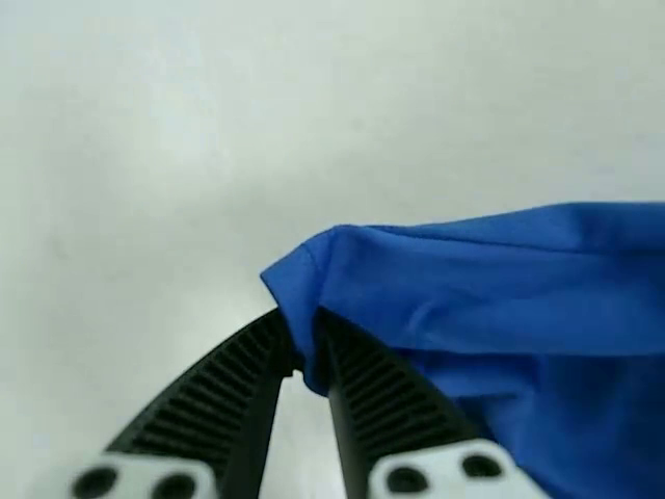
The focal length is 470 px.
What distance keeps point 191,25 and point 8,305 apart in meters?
0.187

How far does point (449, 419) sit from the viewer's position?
88mm

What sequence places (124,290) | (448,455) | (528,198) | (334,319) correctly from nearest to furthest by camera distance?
(448,455) < (334,319) < (528,198) < (124,290)

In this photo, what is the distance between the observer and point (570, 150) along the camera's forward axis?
0.215 m

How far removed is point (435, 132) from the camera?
0.226 metres

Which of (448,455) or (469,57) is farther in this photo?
(469,57)

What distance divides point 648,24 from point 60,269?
31.9cm

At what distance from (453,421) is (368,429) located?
0.016 metres

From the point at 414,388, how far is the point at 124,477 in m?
0.055

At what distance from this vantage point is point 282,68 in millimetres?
240

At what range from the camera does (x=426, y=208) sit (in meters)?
0.227

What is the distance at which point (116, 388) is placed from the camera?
0.843ft

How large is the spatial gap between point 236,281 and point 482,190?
0.429 ft

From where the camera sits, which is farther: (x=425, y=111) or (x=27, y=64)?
(x=27, y=64)

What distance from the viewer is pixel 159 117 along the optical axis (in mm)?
252

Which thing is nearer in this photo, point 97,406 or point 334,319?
point 334,319

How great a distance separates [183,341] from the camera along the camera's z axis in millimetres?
250

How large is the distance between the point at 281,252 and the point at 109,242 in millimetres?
97

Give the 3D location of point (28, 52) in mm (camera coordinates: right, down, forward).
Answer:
(-171, -111, 264)

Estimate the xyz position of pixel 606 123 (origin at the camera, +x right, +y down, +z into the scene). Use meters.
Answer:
(0.124, -0.057, 0.212)

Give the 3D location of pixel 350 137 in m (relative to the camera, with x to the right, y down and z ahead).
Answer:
(0.009, -0.055, 0.233)

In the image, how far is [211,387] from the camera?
0.097 m

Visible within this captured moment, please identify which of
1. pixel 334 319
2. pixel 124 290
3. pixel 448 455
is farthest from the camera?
pixel 124 290
